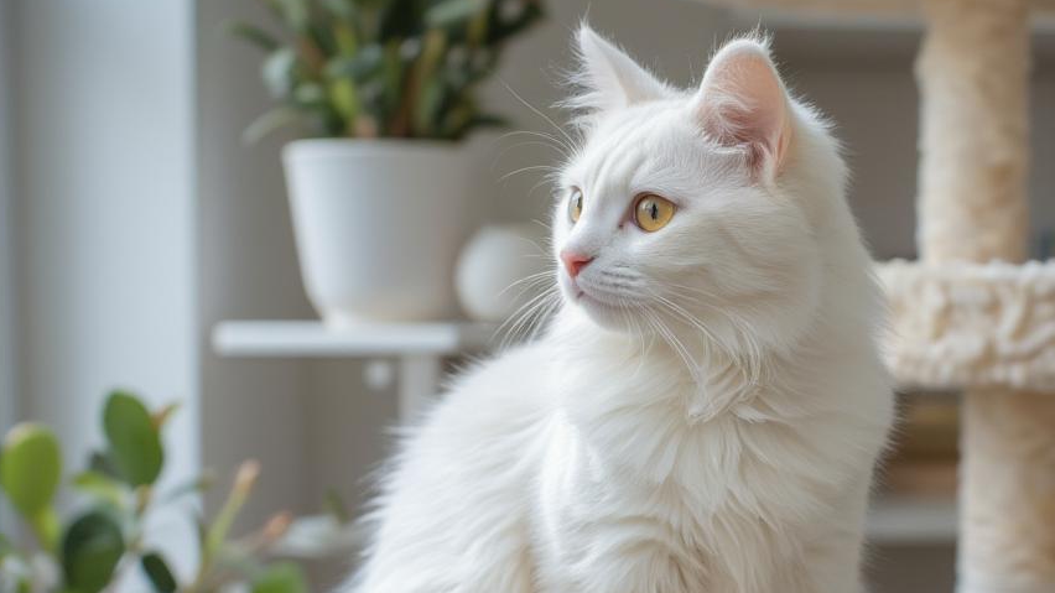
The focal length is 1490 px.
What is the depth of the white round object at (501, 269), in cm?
173.3
